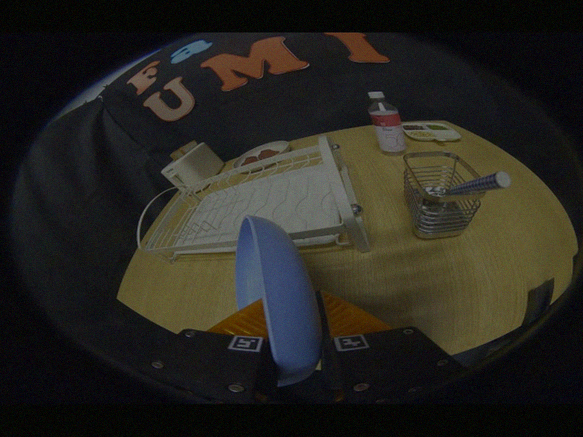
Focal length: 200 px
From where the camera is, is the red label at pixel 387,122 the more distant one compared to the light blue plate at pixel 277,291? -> yes
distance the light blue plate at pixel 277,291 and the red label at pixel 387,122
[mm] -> 388 millimetres
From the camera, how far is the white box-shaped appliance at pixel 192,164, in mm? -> 539 millimetres
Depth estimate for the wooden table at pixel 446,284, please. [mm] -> 161 millimetres
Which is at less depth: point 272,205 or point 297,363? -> point 297,363
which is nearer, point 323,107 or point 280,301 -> point 280,301
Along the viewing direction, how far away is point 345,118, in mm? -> 568 millimetres
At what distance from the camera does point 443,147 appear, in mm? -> 326 millimetres
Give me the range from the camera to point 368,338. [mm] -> 67 millimetres
